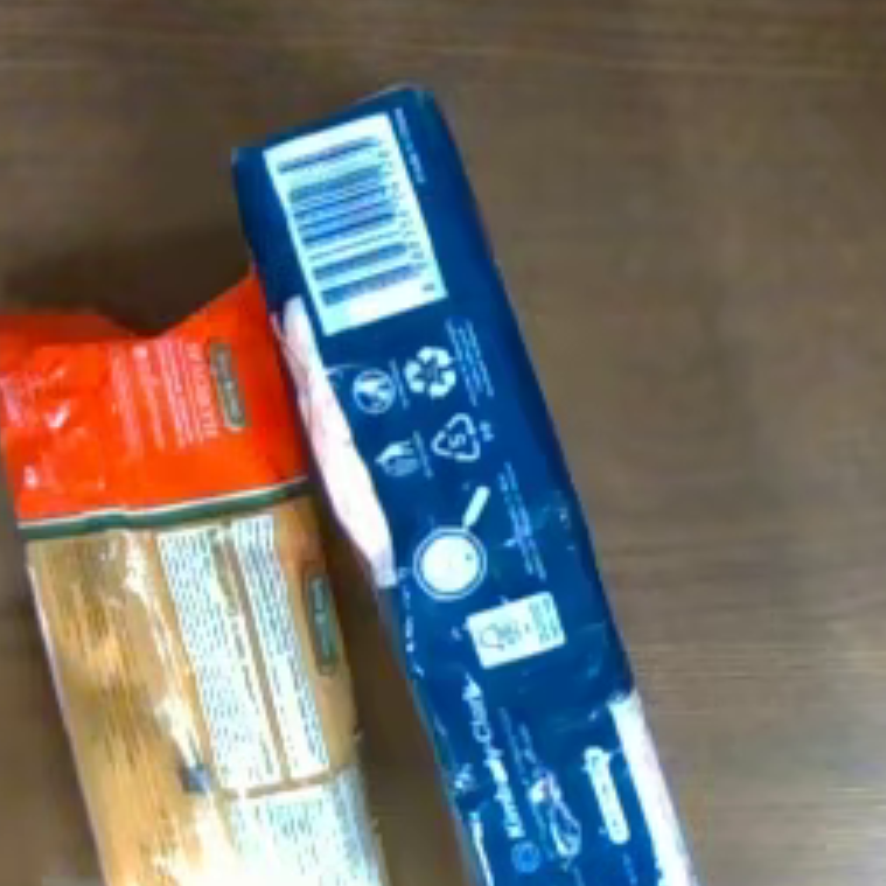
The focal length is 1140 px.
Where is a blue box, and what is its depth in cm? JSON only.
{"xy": [386, 302], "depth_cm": 27.0}
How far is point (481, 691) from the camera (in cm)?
28.4
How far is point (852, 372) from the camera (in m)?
0.359
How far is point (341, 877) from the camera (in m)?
0.322
